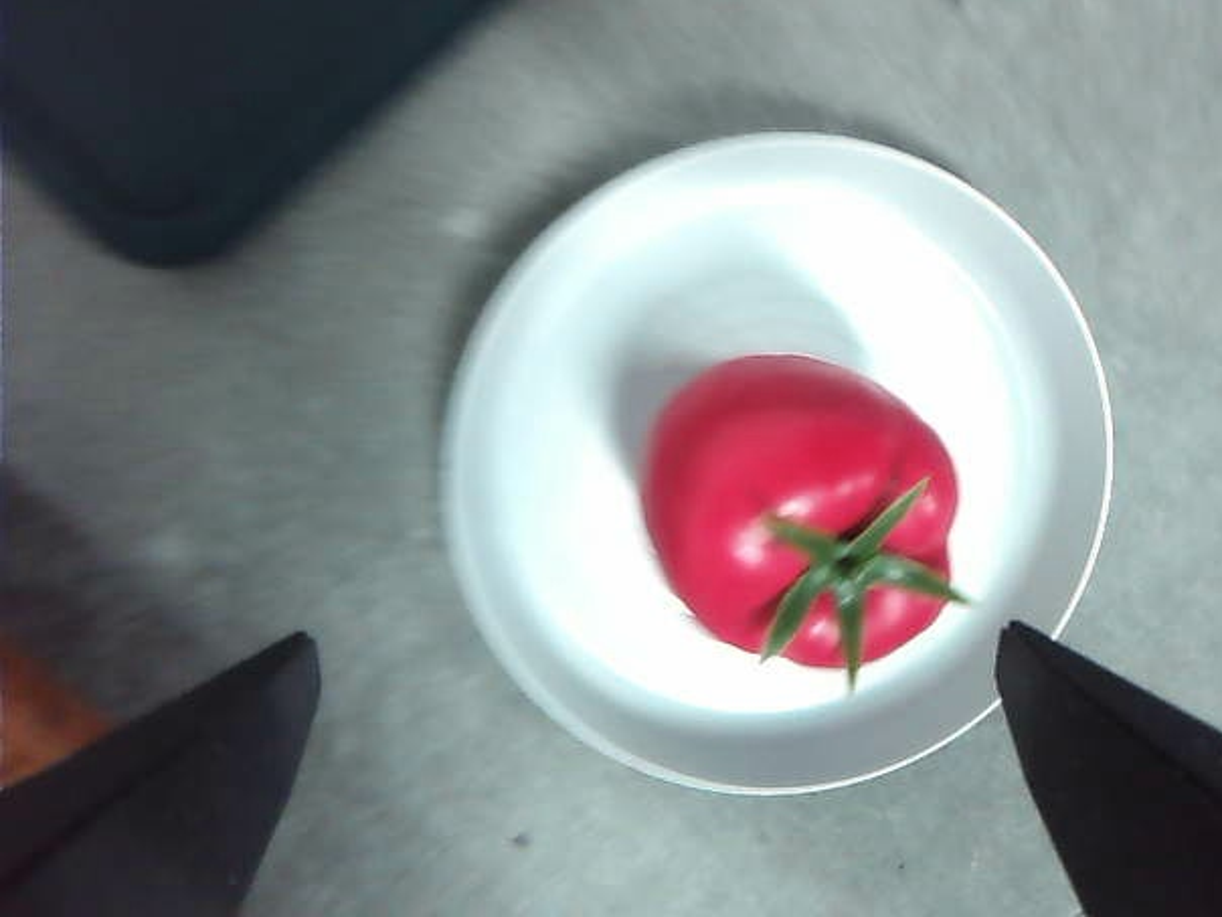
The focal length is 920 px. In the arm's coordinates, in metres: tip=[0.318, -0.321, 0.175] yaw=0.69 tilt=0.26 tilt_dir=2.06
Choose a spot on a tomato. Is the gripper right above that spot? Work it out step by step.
Tomato: at (779, 452)
Going straight down, the gripper lands at: (646, 512)
Gap right in the image ~ 0.030 m
Gap up in the image ~ 0.016 m
Image right, in the arm's axes = (cos(yaw), sin(yaw)) = (cos(0.69), sin(0.69)) = (0.771, 0.637)
Image up, in the arm's axes = (-sin(yaw), cos(yaw)) = (-0.637, 0.771)
Move = gap right * image right + gap up * image up = 0.030 * (0.771, 0.637) + 0.016 * (-0.637, 0.771) = (0.013, 0.031) m
Goal = tip + move = (0.318, -0.321) + (0.013, 0.031) = (0.331, -0.290) m
Distance to move = sqrt(0.013**2 + 0.031**2) = 0.034 m
Lined up (within 0.02 m)? 0.034 >= 0.02, so no
